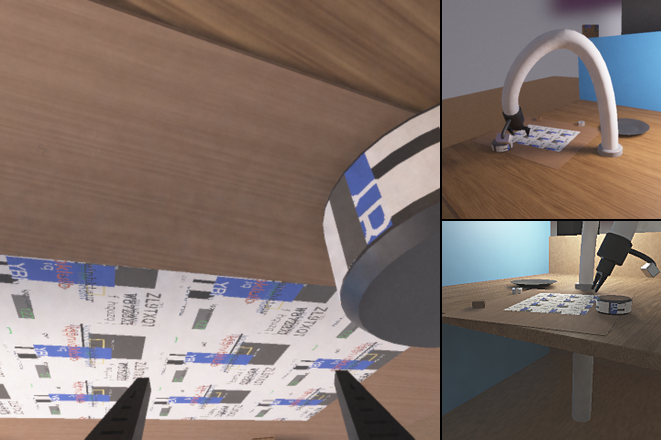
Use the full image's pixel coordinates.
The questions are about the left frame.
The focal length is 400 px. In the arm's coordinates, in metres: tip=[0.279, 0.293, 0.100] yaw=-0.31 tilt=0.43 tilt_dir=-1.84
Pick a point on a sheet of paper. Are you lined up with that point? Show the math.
Sheet of paper: at (95, 338)
Where the gripper would land: (236, 273)
Error right in the image ≈ -0.071 m
Error up in the image ≈ -0.051 m
Image right, in the arm's axes = (cos(yaw), sin(yaw)) = (cos(-0.31), sin(-0.31)) = (0.952, -0.305)
Image up, in the arm's axes = (-sin(yaw), cos(yaw)) = (0.305, 0.952)
Move = error right × image right + error up × image up = -0.071 × (0.952, -0.305) + (-0.051) × (0.305, 0.952) = (-0.083, -0.027) m
New position = tip + move = (0.279, 0.293) + (-0.083, -0.027) = (0.196, 0.266) m
Length of the move = √((-0.083)² + (-0.027)²) = 0.087 m
Lined up (within 0.02 m)? 0.087 ≥ 0.02, so no
